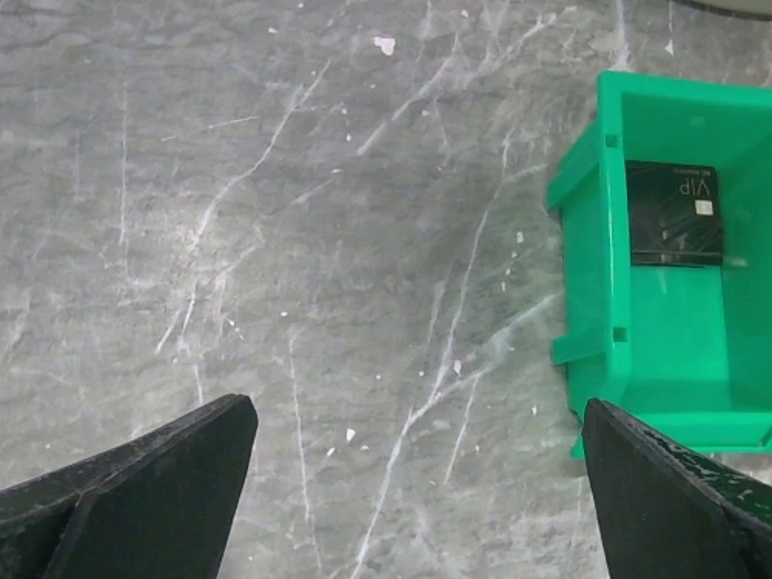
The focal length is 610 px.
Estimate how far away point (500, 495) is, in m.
0.323
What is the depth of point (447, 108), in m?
0.348
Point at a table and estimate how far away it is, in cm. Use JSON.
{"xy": [258, 196], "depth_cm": 32.3}
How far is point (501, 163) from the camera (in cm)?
34.9
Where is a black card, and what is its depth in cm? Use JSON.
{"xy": [672, 213], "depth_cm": 35.4}
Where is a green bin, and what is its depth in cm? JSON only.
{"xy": [718, 353], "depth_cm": 35.4}
